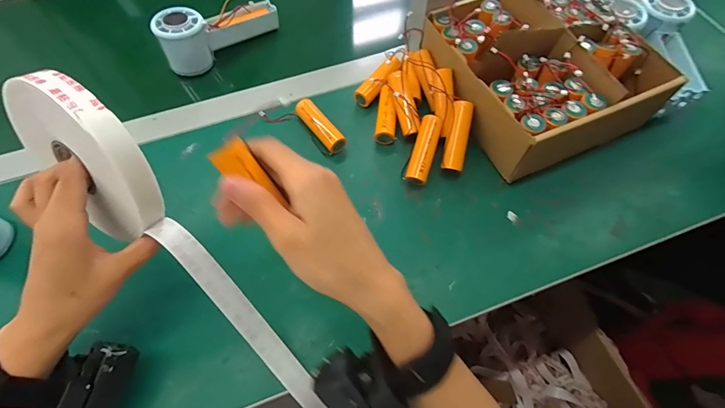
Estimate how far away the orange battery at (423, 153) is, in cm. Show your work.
Endpoints: (435, 115), (414, 182)
Actual size ~ 7.4 cm
Apparent size = sqrt((435 - 414)**2 + (182 - 115)**2) = 70 px
Focal length ~ 370 px
Distance = focal length * actual size / apparent size = 370 * 7.4 / 70 = 39.1 cm
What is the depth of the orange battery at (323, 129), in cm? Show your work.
Endpoints: (299, 101), (341, 150)
Actual size ~ 7.5 cm
Apparent size = sqrt((341 - 299)**2 + (150 - 101)**2) = 65 px
Distance = focal length * actual size / apparent size = 370 * 7.5 / 65 = 42.7 cm
